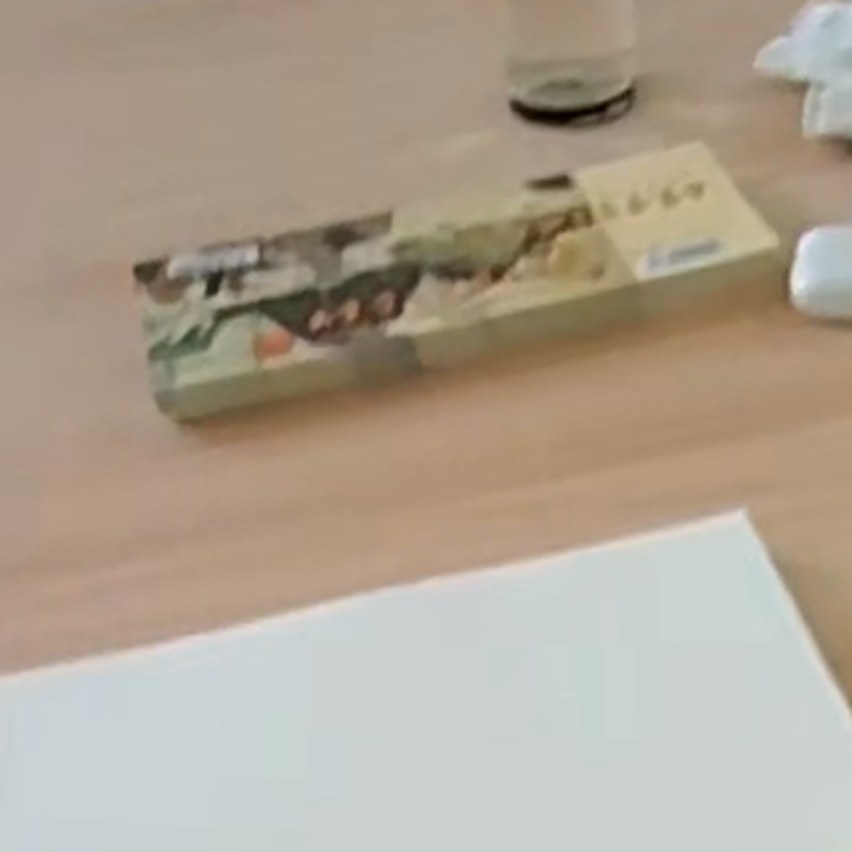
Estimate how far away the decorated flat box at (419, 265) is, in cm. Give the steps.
Edge pixels: (146, 363), (773, 229)
Actual span ≈ 27.3 cm
Apparent span = √((773 - 146)² + (363 - 229)²) = 641 px
Focal length ≈ 1710 px
Depth = focal length × actual span / apparent span = 1710 × 27.3 / 641 = 72.8 cm
